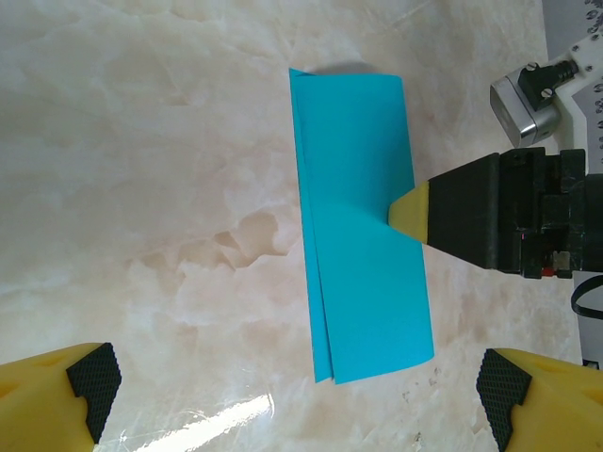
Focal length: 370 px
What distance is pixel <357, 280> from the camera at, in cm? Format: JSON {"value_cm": 24.5}
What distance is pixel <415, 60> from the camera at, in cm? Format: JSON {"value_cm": 31.8}
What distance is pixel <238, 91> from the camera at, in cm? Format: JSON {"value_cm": 19.9}
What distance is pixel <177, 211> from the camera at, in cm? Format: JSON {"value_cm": 17.2}
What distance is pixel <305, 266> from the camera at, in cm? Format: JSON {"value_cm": 22.1}
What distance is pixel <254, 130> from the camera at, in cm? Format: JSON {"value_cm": 20.4}
